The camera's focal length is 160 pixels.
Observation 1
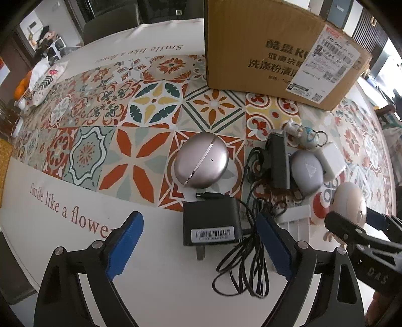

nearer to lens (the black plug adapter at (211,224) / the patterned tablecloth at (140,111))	the black plug adapter
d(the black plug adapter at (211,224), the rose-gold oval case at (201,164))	5.7 cm
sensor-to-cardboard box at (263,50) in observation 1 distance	12.9 cm
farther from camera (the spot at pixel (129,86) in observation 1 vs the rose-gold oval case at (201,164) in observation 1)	the spot at pixel (129,86) in observation 1
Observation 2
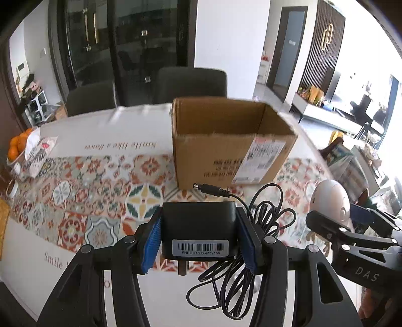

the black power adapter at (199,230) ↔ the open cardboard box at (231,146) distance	18.8 cm
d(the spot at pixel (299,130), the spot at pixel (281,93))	296.6 cm
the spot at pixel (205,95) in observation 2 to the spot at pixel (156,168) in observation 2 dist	52.5 cm
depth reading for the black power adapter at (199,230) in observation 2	9.3 cm
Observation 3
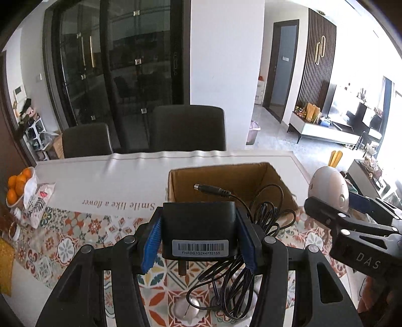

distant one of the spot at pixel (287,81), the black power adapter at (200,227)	the spot at pixel (287,81)
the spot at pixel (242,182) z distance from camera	38.9 cm
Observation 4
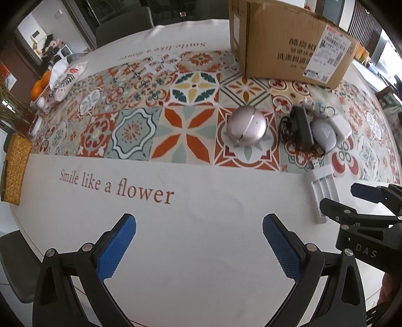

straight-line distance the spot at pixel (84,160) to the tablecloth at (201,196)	23.4 cm
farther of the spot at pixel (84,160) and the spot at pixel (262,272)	the spot at pixel (84,160)
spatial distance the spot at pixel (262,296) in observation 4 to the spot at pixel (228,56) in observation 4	44.0 cm
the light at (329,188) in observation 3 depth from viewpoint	10.9 cm
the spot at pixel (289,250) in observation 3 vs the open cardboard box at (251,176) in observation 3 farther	the open cardboard box at (251,176) in observation 3
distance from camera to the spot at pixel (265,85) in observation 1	18.4 cm
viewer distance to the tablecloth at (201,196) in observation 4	18.9 cm
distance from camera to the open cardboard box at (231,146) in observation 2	25.5 cm
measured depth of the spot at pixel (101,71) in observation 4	34.0 cm
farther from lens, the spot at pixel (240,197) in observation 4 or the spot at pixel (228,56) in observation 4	the spot at pixel (228,56) in observation 4
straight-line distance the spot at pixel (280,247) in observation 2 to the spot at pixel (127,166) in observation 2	40.0 cm
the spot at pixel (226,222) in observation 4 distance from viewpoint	17.6 cm
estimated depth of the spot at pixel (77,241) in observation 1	15.2 cm
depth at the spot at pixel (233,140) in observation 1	18.4 cm
